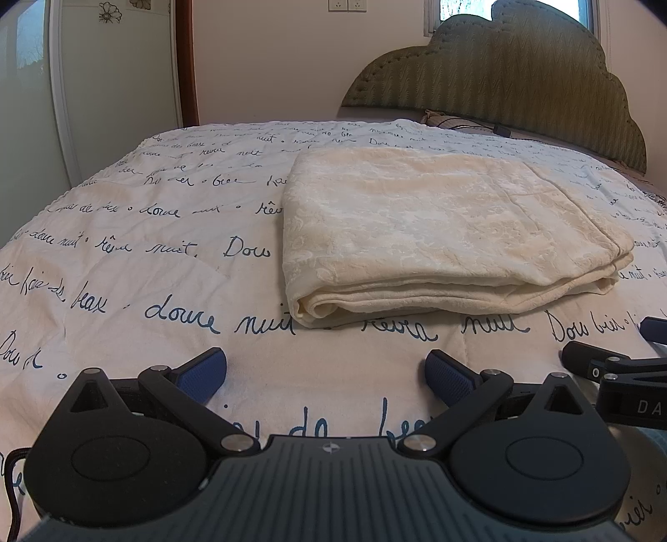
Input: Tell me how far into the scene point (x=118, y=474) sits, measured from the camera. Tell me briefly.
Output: Looks like 4 centimetres.
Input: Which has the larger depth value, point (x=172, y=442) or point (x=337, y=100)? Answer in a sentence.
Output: Point (x=337, y=100) lies farther out.
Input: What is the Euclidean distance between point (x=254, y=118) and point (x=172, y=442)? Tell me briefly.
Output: About 159 centimetres.
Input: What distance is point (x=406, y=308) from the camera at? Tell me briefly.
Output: 16 centimetres from the camera.
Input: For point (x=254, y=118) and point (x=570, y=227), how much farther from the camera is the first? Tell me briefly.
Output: Around 116 centimetres deeper.
